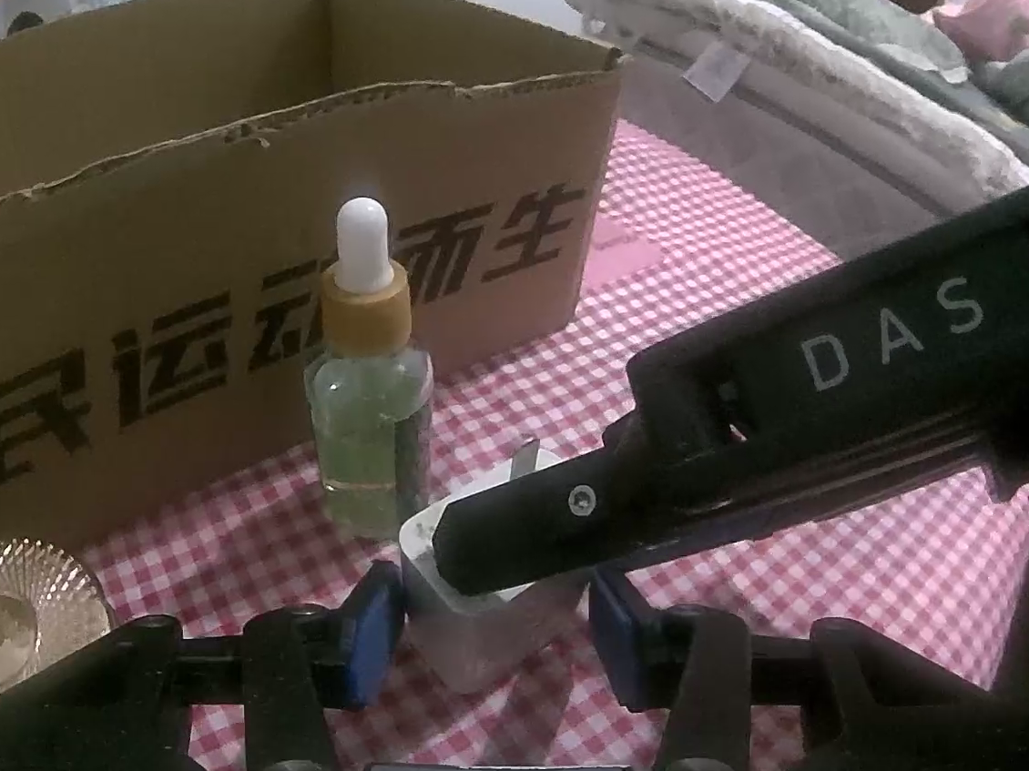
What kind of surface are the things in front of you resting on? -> They're resting on a surface covered with a red and white checked cloth.
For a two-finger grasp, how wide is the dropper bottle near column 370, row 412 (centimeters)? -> approx. 3.0 centimetres
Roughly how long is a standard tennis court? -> About 24 metres
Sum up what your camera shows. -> It shows a gripper around a whitish block-like object on a checked cloth, near a dropper bottle and an open cardboard box.
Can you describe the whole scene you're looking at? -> My gripper's two dark fingers are on either side of a whitish, block-like object on a checked cloth, with a black arm-like part marked 'DAS' reaching in from the right. Behind it stand a glass dropper bottle with a white bulb and pale green contents, and an open brown cardboard box with large dark Chinese characters. A ribbed, clear glass-like item is at the left edge, and some fabric is visible in the upper right.
